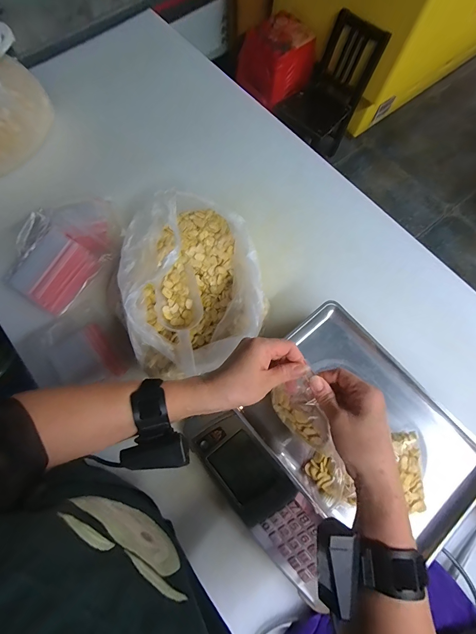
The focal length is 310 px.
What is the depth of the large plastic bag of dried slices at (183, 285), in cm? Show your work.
Opposite edges: (184, 193), (184, 378)
Actual span ≈ 32.0 cm
Apparent span = 378 − 193 = 185 px
Depth = focal length × actual span / apparent span = 310 × 32.0 / 185 = 53.6 cm
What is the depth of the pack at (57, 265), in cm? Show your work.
Opposite edges: (62, 206), (62, 314)
Actual span ≈ 22.6 cm
Apparent span = 314 − 206 = 108 px
Depth = focal length × actual span / apparent span = 310 × 22.6 / 108 = 64.9 cm
